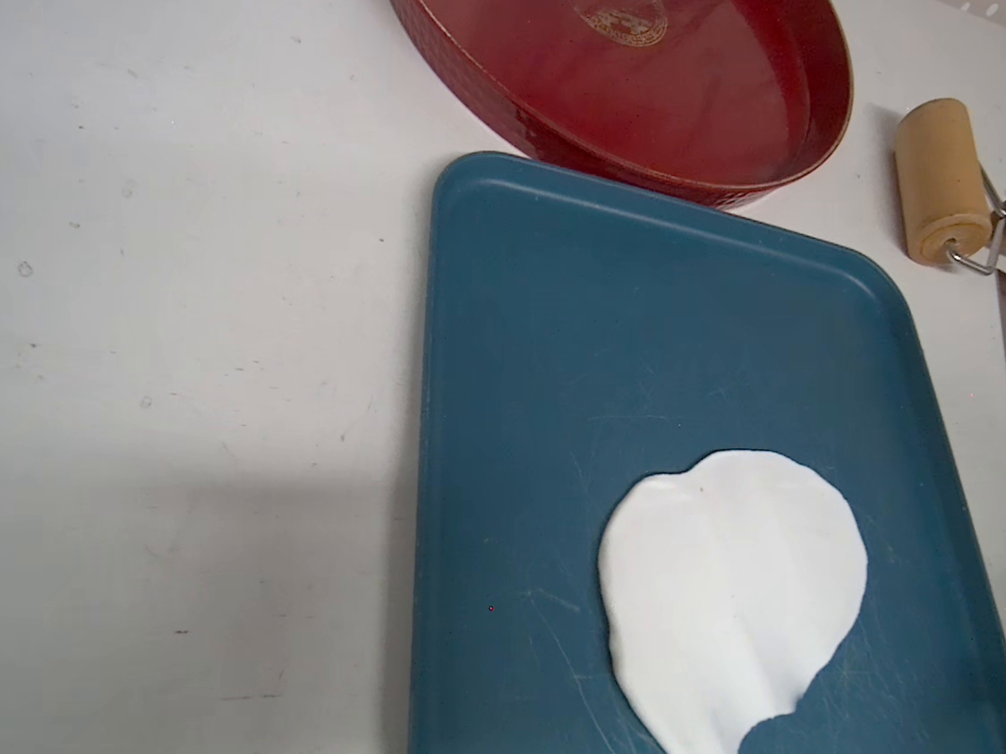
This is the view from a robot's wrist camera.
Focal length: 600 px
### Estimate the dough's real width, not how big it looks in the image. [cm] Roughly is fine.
10 centimetres.

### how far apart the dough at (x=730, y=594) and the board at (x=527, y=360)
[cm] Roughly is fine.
12 centimetres.

